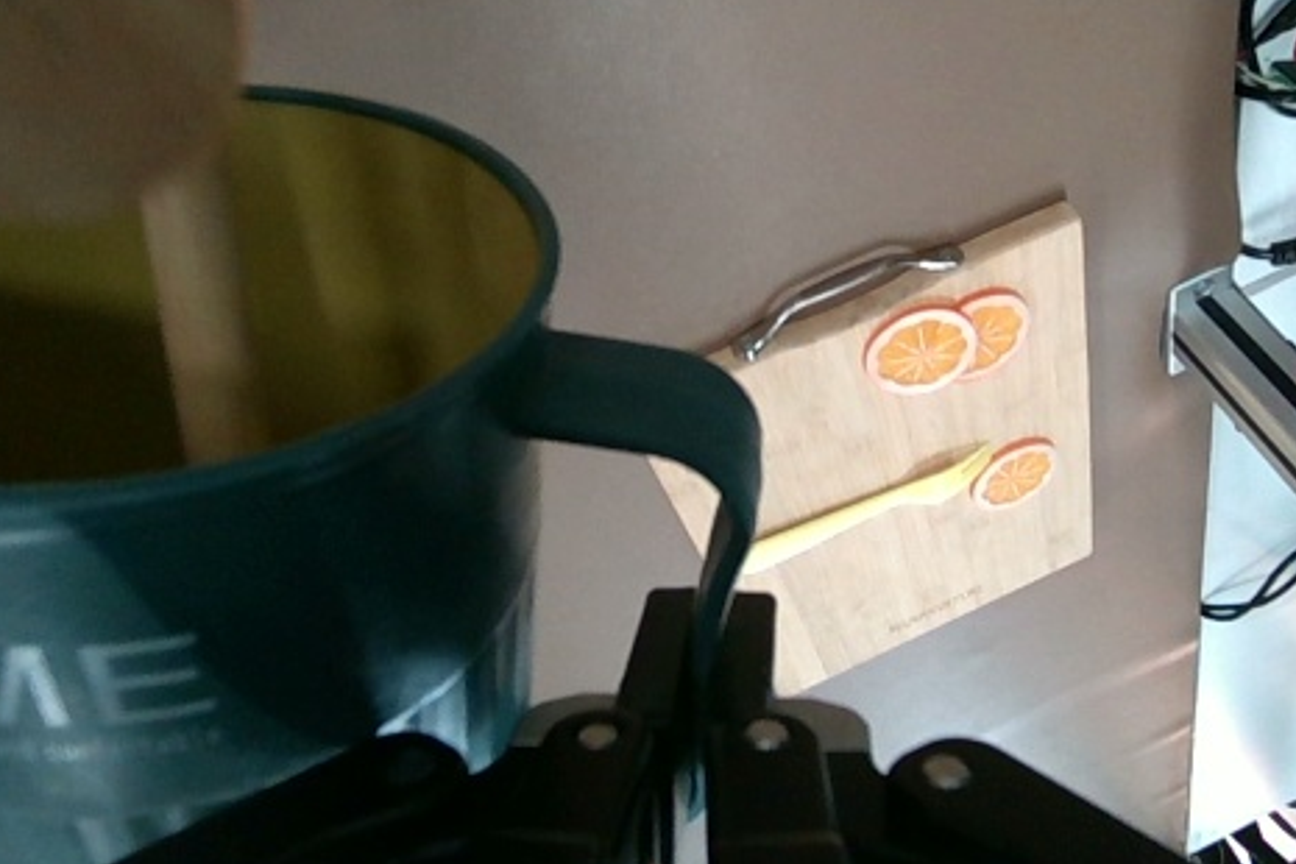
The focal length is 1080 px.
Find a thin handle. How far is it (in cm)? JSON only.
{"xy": [873, 271], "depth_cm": 50.8}
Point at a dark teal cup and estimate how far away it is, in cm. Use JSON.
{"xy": [126, 636], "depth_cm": 9.5}
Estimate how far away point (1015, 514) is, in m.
0.68
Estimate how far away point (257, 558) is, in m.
0.10
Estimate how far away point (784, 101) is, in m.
0.44
